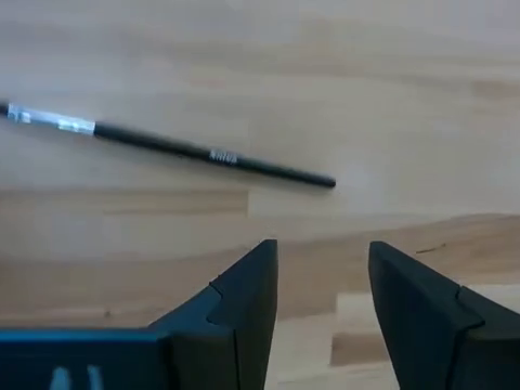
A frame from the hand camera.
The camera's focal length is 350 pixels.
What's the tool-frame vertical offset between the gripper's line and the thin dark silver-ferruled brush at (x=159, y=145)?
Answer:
1.0 inches up
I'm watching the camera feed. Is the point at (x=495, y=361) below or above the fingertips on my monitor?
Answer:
below
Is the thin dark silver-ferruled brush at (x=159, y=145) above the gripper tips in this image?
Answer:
yes
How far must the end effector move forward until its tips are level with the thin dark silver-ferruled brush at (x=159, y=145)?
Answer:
2.0 inches
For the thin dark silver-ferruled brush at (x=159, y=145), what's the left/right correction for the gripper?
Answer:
2.7 inches left
